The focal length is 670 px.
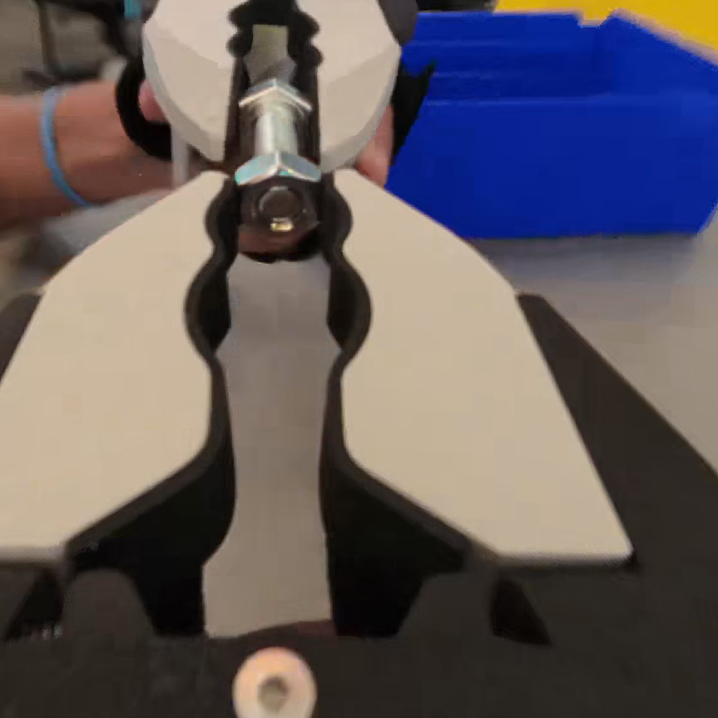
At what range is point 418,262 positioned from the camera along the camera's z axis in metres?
0.10

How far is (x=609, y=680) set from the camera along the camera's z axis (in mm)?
62

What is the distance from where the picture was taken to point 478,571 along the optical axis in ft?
0.23

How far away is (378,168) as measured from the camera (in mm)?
188

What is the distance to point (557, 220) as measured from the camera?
1.482ft

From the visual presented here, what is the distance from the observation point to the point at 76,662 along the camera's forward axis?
0.178 feet

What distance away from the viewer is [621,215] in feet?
1.50

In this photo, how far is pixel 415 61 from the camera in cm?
55.0

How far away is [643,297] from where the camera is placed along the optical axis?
420 mm
